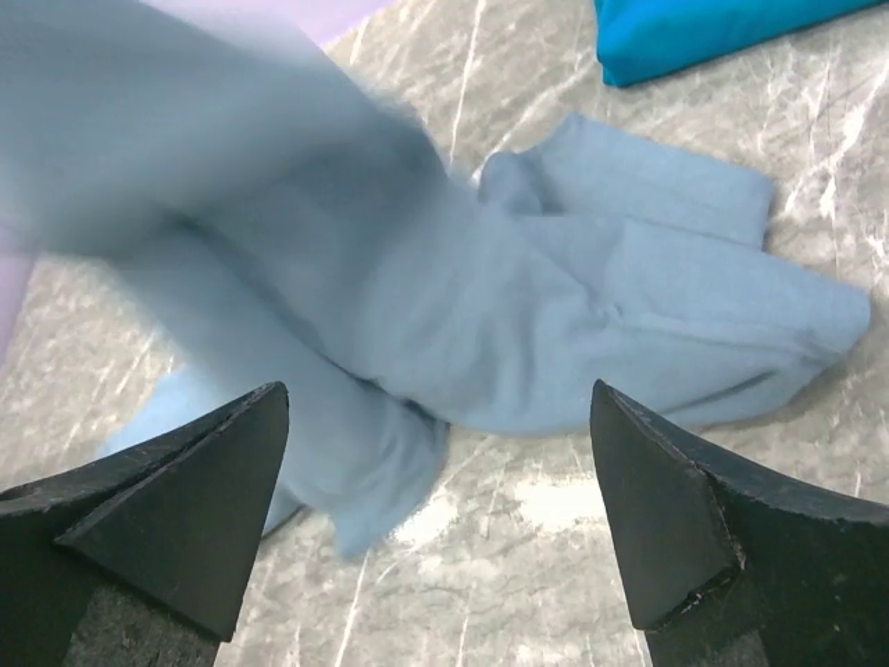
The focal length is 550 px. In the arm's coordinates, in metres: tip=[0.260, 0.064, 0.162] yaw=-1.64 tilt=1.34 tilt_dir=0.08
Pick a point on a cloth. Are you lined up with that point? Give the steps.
Cloth: at (649, 38)
Going straight down, the gripper lands at: (614, 479)
Error right in the image ≈ 0.058 m
Error up in the image ≈ 0.246 m
Image right, in the arm's axes = (cos(yaw), sin(yaw)) = (cos(-1.64), sin(-1.64)) = (-0.069, -0.998)
Image up, in the arm's axes = (-sin(yaw), cos(yaw)) = (0.998, -0.069)
Move = error right × image right + error up × image up = 0.058 × (-0.069, -0.998) + 0.246 × (0.998, -0.069) = (0.242, -0.075) m
Goal = tip + move = (0.260, 0.064) + (0.242, -0.075) = (0.502, -0.011) m
Length of the move = √(0.242² + (-0.075)²) = 0.253 m
Lined up (within 0.02 m)? 0.253 ≥ 0.02, so no
